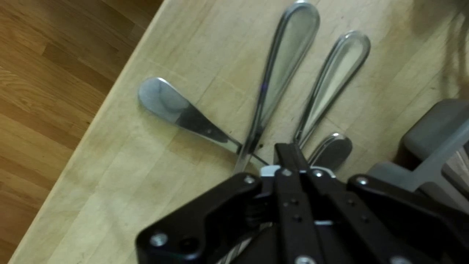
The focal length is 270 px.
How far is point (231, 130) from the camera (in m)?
0.172
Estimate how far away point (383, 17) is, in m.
0.157
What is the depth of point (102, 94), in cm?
103.4
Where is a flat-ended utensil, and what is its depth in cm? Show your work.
Position in the image: (160, 98)
Edges: (141, 84), (236, 153)
Size in the image = √((236 − 141)² + (153 − 84)²) = 117 px
Real size ≈ 7.2 cm
Depth = focal length × real size / size in the image = 270 × 7.2 / 117 = 16.6 cm
